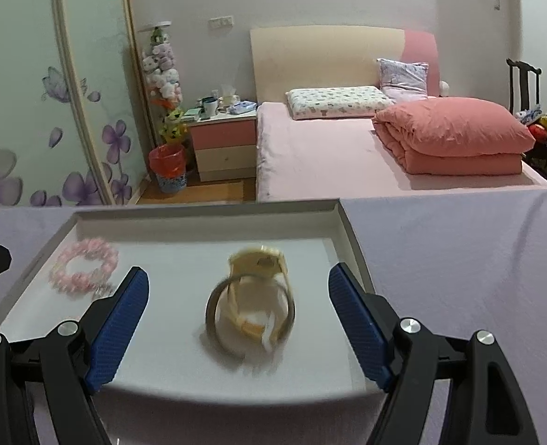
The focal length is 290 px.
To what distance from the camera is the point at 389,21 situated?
1.67 meters

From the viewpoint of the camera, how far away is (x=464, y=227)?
11.77 inches

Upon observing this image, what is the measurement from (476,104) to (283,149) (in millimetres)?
976

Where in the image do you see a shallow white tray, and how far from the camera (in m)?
(348, 238), 0.273 m

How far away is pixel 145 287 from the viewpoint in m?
0.11

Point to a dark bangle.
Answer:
[211, 310]

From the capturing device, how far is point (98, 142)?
138.3 centimetres

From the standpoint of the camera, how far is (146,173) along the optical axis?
6.739 feet

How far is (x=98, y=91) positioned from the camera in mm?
1337

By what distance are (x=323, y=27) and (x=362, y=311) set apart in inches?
84.41

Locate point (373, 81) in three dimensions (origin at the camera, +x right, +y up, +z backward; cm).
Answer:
(77.5, 101.9, -187.6)

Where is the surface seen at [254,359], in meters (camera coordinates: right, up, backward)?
(-0.012, -0.101, -0.196)

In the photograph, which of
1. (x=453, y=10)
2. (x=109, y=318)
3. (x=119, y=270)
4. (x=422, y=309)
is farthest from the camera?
(x=453, y=10)

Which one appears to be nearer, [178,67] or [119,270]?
[119,270]

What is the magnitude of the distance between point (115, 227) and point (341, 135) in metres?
1.30

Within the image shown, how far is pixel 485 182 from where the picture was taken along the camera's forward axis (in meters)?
0.96

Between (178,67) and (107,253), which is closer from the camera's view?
(107,253)

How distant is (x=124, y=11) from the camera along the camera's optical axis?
1.47 meters

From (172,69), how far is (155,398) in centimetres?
206.7
